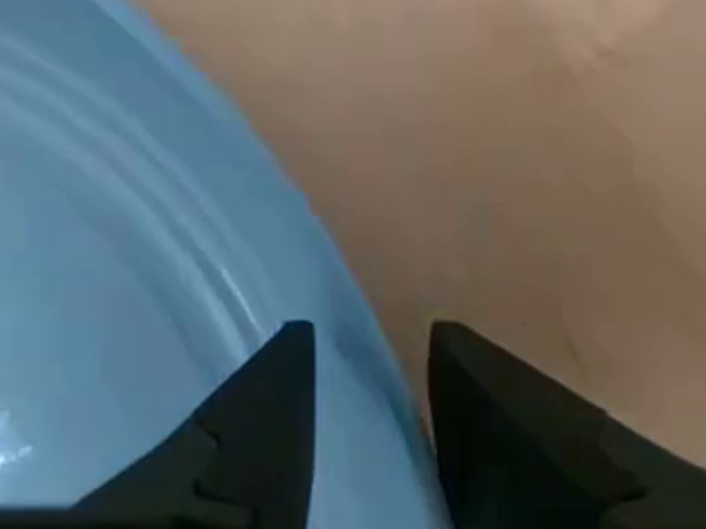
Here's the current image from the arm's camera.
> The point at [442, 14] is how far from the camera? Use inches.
Around 4.6 in.
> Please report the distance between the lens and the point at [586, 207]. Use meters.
0.120 m or so.
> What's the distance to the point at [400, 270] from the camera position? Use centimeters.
12.9 cm, roughly.
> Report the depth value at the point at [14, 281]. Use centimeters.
About 13.5 cm from the camera.
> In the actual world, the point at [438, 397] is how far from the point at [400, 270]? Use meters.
roughly 0.034 m
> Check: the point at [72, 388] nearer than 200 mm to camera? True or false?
True.
